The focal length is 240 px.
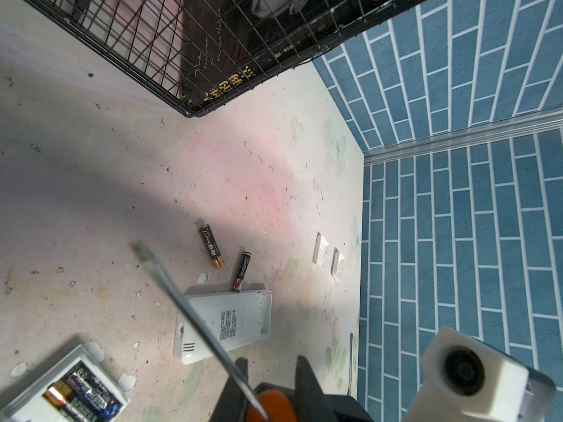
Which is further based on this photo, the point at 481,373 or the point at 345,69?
the point at 345,69

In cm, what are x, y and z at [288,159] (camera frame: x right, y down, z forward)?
(0.8, -7.4, 38.3)

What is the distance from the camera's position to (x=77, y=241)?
0.148m

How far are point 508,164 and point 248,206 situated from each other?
686mm

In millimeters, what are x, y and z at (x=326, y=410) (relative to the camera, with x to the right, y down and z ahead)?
(12, 52, 63)

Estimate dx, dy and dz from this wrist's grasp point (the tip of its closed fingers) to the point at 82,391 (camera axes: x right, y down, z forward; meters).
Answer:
(-0.118, 0.046, 0.042)

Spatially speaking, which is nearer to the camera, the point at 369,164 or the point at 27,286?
the point at 27,286

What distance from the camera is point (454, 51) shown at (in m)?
0.487

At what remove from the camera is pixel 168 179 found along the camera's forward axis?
0.680 ft

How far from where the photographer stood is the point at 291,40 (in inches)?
6.07

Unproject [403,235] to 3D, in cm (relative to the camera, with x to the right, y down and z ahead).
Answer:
(35.1, 7.0, 70.5)

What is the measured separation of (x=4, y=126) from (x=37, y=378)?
0.138m

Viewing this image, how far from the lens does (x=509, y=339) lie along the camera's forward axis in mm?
521

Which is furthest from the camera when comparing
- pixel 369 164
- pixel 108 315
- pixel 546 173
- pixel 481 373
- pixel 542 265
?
pixel 369 164

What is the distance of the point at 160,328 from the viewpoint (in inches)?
7.38

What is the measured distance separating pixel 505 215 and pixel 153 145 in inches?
29.66

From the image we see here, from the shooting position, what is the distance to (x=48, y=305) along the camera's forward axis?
0.435ft

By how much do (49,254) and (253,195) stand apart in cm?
20.3

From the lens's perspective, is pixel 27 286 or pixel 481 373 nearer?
pixel 481 373

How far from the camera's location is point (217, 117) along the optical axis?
264 mm

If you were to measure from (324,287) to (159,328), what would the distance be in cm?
33.5

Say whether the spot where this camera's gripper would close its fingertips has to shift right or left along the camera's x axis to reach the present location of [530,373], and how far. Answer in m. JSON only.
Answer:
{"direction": "right", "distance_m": 0.109}

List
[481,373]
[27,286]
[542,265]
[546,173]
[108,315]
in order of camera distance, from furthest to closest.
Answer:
[546,173], [542,265], [108,315], [27,286], [481,373]

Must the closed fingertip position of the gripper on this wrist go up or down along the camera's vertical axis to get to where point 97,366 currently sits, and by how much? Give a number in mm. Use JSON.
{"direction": "down", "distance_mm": 36}

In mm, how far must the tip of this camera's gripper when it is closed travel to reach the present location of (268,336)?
239

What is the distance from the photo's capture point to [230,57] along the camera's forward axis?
16.9 cm

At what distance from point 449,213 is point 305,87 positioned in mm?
501
